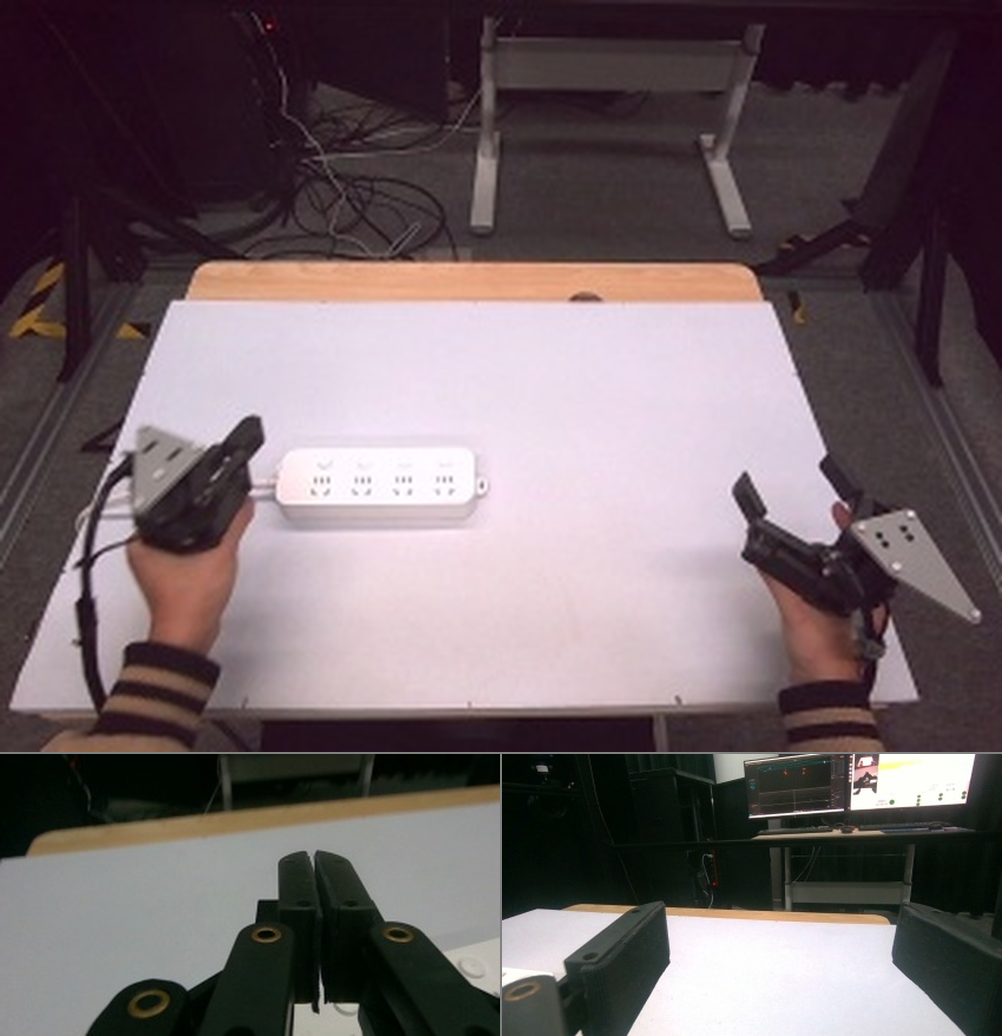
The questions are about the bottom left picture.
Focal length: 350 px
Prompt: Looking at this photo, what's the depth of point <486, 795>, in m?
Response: 0.546

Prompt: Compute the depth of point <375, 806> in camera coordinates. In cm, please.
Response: 51.9

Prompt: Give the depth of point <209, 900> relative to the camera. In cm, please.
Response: 31.7

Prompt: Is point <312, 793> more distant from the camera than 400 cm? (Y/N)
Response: N

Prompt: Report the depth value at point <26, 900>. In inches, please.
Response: 12.8

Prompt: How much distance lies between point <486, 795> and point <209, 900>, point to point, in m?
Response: 0.521

